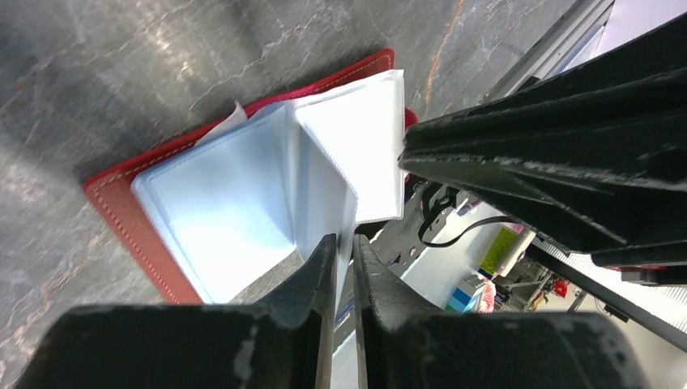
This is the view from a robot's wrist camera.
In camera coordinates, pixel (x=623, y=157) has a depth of 0.086 m.
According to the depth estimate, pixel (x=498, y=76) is 0.326 m from the camera.
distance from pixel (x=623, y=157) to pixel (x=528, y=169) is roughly 0.023 m
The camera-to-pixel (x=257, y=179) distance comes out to 0.169 m.
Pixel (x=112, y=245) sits 0.141 m from the camera.
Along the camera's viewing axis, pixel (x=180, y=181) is 0.140 m out.
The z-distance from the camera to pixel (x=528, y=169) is 0.104 m.
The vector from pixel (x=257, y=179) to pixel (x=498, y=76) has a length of 0.263 m.
